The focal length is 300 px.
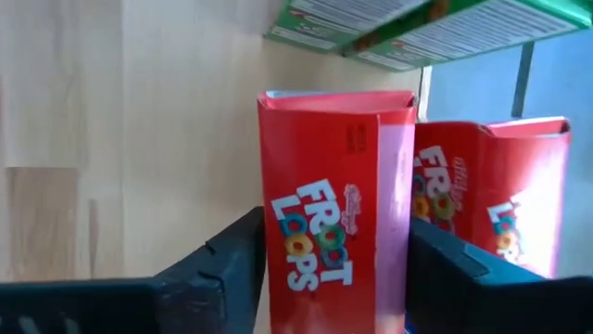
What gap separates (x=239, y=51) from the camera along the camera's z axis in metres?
0.180

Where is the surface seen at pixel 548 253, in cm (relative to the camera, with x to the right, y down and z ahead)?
(8.6, 3.0, 10.4)

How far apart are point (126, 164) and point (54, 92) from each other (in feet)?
0.252

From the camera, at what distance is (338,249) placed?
2.93 inches

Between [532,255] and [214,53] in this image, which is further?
[214,53]

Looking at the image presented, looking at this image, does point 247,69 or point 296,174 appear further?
point 247,69

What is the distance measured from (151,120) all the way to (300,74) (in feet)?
0.308

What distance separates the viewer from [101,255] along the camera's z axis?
213 millimetres

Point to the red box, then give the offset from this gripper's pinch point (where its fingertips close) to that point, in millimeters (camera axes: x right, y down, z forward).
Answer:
(323, 204), offset (-5, -10, -36)

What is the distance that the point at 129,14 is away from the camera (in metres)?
0.160

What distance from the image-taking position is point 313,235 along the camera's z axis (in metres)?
0.074

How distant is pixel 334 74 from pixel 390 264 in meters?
0.149

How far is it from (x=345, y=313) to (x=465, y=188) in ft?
0.192

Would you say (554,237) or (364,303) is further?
(554,237)

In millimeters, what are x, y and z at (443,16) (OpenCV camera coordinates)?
(54, -57, 112)

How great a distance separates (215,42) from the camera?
175 millimetres

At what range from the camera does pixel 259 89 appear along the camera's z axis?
187 mm

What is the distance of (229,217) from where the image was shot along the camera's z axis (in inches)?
7.57
